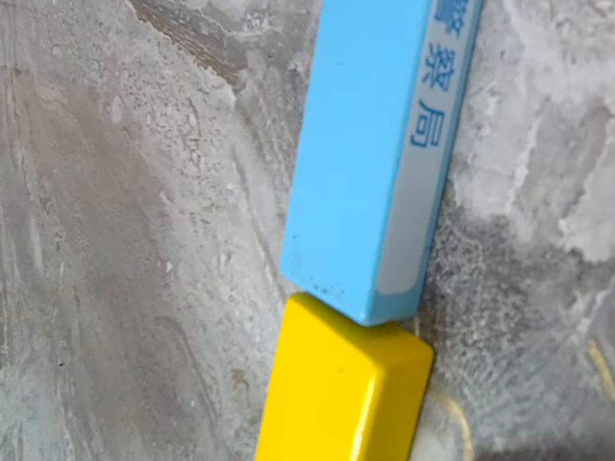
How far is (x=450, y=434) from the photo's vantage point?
9.9 centimetres

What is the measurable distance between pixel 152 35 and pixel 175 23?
0.017 m

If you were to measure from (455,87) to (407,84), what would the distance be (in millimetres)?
11

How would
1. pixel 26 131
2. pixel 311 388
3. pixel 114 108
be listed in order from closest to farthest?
pixel 311 388 < pixel 114 108 < pixel 26 131

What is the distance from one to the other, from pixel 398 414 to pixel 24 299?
28.2cm

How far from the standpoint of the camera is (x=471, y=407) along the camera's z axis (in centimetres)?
9.5

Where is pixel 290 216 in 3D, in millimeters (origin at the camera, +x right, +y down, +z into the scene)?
(-2, -3, 113)

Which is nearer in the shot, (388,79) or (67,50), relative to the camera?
(388,79)

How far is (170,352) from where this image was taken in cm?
19.3

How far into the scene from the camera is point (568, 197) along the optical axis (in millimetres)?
79

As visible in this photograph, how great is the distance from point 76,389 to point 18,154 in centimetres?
13.8

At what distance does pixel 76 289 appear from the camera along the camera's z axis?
0.266 m

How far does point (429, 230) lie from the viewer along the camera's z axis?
0.321 ft

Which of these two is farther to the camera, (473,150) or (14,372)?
(14,372)

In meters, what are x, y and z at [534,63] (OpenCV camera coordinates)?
(0.038, -0.026, 0.083)

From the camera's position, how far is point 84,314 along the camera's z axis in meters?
0.259

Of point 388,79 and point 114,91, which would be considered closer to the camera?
point 388,79

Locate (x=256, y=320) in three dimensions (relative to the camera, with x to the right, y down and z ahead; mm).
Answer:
(-12, 22, 153)

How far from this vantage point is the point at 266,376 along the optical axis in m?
0.148

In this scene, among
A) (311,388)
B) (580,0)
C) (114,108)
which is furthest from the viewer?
(114,108)

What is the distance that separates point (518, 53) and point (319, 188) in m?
0.043

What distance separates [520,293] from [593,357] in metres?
0.016

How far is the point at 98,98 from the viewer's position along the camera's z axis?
246 millimetres
